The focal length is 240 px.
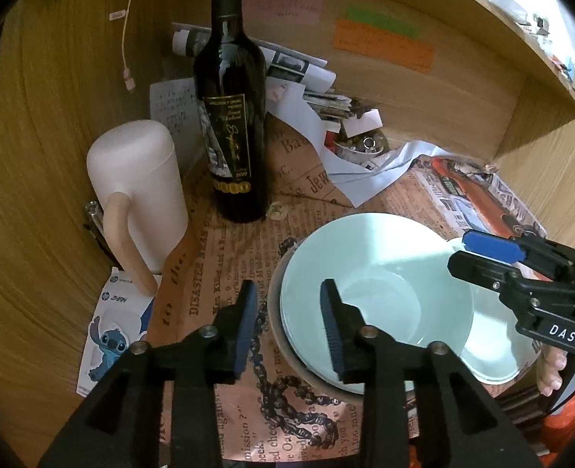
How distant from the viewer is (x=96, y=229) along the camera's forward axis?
0.166m

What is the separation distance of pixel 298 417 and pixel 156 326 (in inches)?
5.46

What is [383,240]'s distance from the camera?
0.659 feet

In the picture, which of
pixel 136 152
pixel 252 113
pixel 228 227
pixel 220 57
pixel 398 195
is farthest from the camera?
pixel 398 195

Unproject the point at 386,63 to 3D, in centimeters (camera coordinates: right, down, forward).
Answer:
(18.5, -31.8, 33.3)

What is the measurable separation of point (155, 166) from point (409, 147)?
464 mm

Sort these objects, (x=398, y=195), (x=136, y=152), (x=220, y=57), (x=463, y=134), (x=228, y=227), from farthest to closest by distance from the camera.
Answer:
1. (x=463, y=134)
2. (x=398, y=195)
3. (x=228, y=227)
4. (x=220, y=57)
5. (x=136, y=152)

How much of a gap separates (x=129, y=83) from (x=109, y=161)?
0.363 feet

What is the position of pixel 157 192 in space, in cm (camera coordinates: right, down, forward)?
(-10.5, -3.2, 16.8)

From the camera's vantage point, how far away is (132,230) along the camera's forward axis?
0.564 feet

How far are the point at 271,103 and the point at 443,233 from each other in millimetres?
302

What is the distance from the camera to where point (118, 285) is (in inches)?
7.53

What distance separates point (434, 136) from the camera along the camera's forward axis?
1.456ft

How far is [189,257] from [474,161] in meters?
0.692

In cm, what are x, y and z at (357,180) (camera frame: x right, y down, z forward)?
(11.2, -8.5, 36.6)

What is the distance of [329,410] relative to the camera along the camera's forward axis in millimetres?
152

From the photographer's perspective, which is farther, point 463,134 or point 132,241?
point 463,134

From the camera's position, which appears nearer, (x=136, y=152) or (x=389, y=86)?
(x=136, y=152)

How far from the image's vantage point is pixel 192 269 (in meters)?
0.245

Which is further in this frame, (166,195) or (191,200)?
(191,200)

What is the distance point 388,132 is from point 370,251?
14.24 inches

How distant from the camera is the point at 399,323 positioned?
0.179 meters

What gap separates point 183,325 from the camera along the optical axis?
7.87 inches
